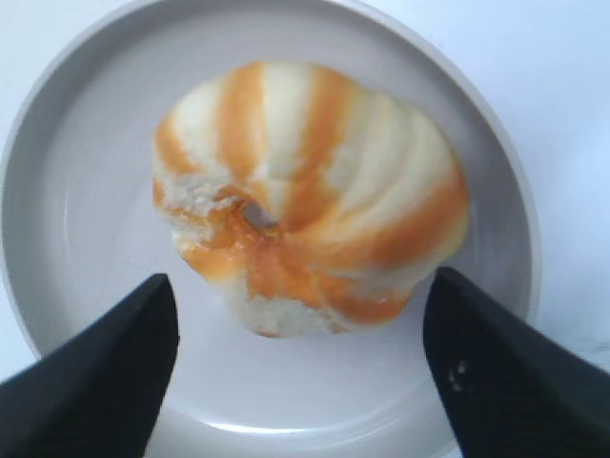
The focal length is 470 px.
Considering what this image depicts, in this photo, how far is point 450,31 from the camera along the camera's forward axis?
0.569ft

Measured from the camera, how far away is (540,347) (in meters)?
0.08

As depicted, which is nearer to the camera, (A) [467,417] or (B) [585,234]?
(A) [467,417]

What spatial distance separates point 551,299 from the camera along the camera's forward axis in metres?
0.18

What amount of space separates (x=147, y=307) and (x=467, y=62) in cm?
14.1

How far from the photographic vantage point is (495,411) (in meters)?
0.08

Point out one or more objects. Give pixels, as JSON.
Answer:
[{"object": "croissant", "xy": [305, 197]}]

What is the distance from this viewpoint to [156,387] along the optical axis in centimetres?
10.7

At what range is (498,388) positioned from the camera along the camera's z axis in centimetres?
8.2

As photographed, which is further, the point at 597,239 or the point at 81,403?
the point at 597,239

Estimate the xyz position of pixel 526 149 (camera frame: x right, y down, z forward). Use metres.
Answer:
(0.082, -0.023, 0.176)

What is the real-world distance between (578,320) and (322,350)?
10.1 centimetres

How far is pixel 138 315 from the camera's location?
0.316 feet

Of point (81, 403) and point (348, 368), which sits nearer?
point (81, 403)

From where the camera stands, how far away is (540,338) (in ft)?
0.28

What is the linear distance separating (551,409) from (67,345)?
8.0 centimetres

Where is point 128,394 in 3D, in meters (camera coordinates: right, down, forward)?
(-0.035, 0.036, 0.092)

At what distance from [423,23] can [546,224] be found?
0.287 feet
